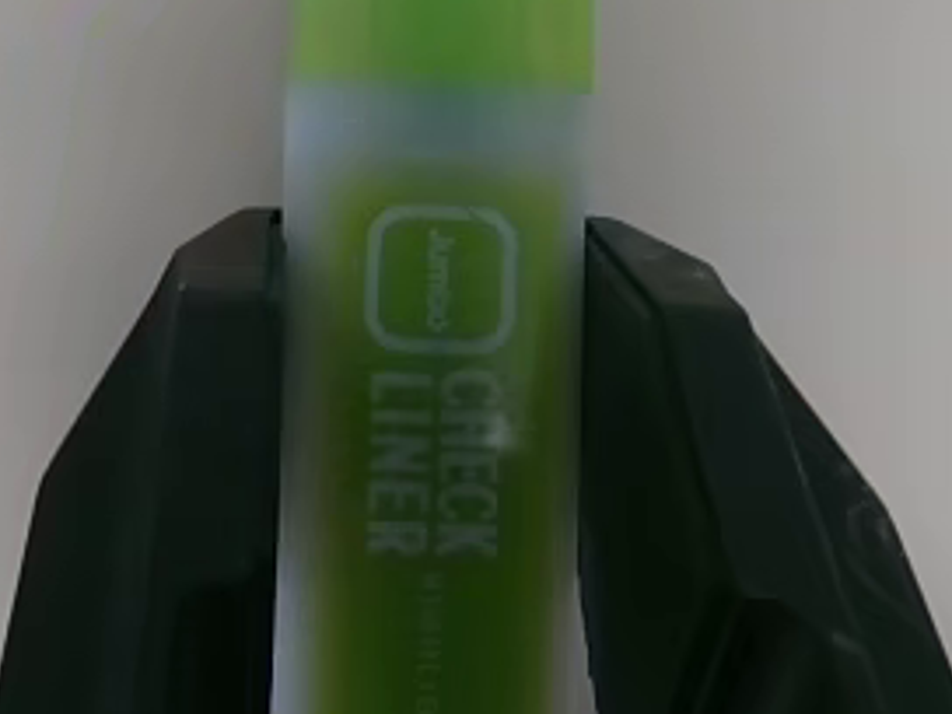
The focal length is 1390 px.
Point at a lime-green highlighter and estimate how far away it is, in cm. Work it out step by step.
Pixel: (442, 40)
Edges: (290, 243), (580, 250)
Size in the image = √((580 - 290)² + (250 - 243)²) = 290 px
True size ≈ 2.2 cm
Distance = focal length · true size / size in the image = 1390 · 2.2 / 290 = 10.5 cm
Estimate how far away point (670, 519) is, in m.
0.087
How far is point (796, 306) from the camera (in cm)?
13.8
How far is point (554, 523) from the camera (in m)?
0.104
